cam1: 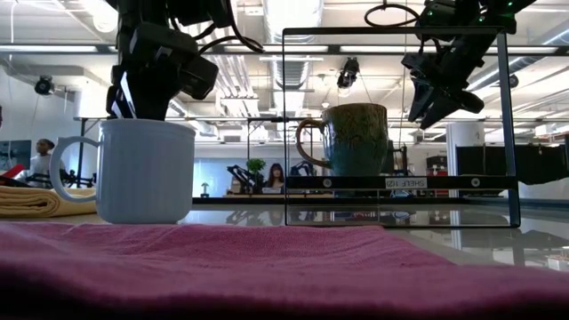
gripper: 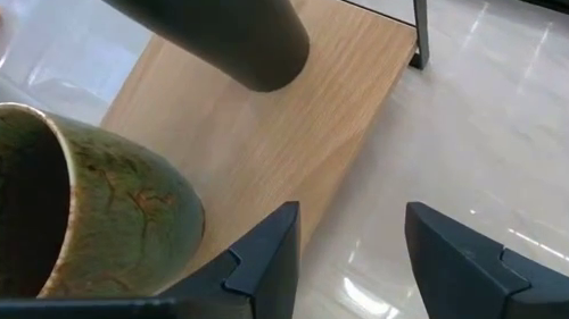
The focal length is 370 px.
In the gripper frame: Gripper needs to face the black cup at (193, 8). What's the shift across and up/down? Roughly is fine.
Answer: left: 0.07 m / up: 0.06 m
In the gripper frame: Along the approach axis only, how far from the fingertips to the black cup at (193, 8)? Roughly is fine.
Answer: 0.07 m
